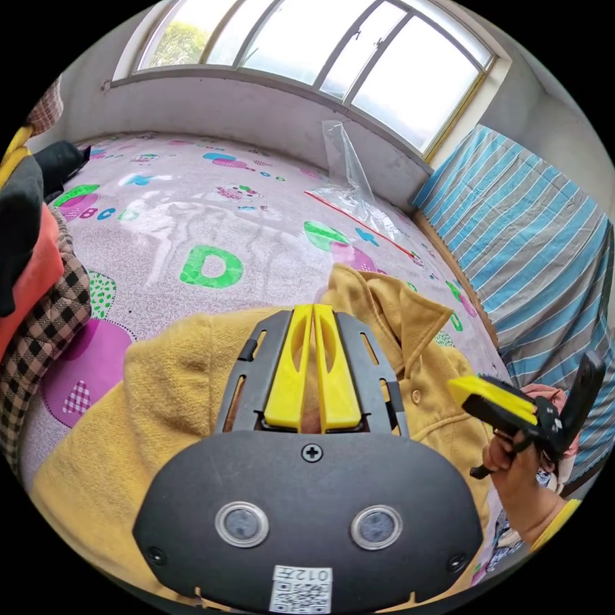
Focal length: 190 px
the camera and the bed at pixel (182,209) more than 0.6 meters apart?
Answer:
No
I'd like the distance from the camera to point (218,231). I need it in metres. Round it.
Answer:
0.30
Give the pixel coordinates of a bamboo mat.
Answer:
Not in the image
